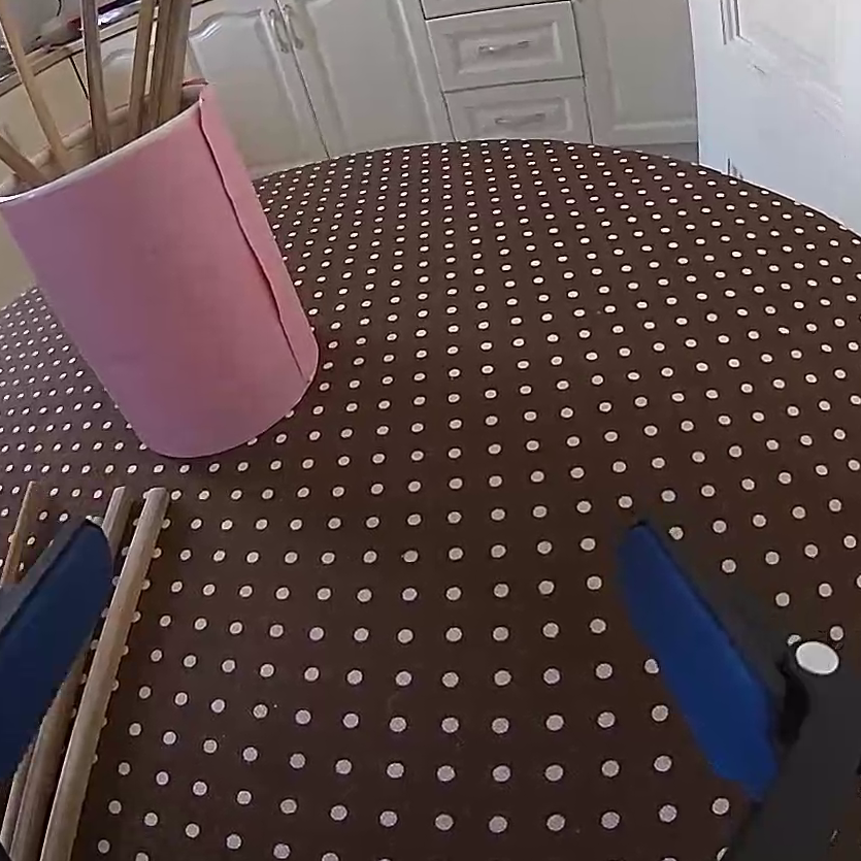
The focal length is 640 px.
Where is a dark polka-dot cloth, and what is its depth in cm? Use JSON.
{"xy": [397, 765], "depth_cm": 12.2}
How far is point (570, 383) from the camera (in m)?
0.202
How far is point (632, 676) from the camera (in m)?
0.123
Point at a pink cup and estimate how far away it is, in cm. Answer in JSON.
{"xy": [151, 253], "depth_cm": 17.6}
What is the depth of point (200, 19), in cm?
168.6
